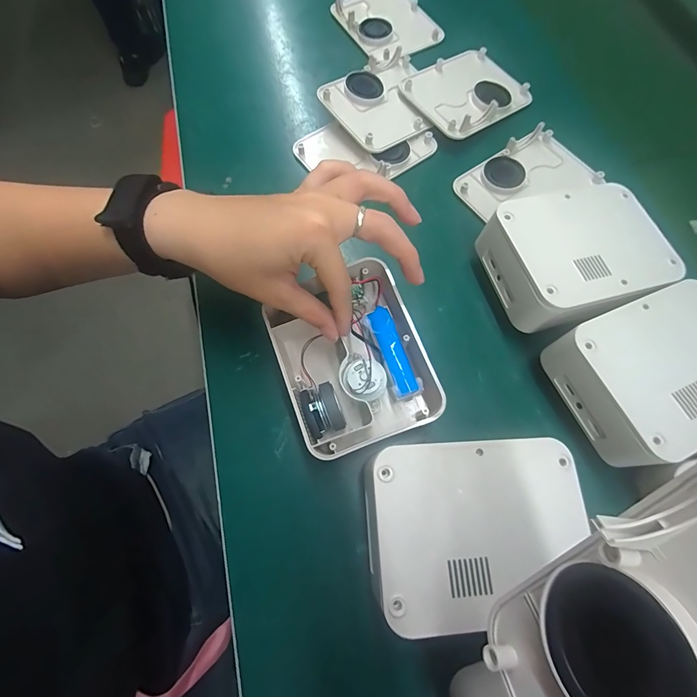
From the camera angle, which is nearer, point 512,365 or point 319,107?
point 512,365

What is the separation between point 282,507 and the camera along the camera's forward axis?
27.7 cm

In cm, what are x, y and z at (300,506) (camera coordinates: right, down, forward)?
(-3.6, 11.9, 27.9)

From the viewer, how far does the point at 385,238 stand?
223 mm

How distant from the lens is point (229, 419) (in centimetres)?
29.2

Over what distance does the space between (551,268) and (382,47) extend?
0.356 m

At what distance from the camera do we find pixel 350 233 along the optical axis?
22.2 cm

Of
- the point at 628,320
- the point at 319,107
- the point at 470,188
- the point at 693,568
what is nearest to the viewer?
the point at 693,568

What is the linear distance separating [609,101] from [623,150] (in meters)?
0.074

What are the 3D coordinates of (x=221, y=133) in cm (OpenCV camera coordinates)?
(-13.8, -23.4, 40.2)

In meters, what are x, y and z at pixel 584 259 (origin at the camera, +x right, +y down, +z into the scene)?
(0.173, -0.066, 0.271)

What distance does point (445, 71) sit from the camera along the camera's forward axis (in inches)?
15.94

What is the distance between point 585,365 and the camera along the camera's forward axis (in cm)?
24.7

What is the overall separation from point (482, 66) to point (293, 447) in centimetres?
45.1

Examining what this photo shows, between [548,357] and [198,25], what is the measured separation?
1.879 feet

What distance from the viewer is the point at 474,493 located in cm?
22.1

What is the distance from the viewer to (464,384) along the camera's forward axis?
300 mm

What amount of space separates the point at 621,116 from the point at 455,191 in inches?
14.24

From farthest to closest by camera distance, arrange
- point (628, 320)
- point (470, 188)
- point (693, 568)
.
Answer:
1. point (470, 188)
2. point (628, 320)
3. point (693, 568)

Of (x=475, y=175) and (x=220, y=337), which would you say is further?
(x=475, y=175)

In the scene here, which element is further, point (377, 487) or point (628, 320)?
point (628, 320)

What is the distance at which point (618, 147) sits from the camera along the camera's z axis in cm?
52.5

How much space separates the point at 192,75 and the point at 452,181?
330 millimetres
